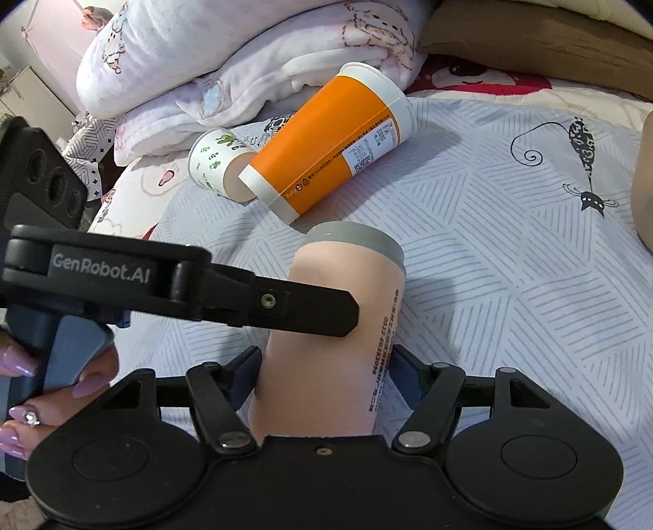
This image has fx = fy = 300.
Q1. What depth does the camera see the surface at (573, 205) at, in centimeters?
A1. Somewhere near 15.6 cm.

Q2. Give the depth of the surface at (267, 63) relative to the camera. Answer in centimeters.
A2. Looks like 28.6 cm.

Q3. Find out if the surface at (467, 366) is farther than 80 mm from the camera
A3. Yes.

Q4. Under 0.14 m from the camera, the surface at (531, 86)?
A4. No.

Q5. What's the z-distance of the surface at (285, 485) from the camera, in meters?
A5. The depth is 0.045 m.

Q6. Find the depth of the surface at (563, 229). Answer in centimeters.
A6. Roughly 15.4 cm.

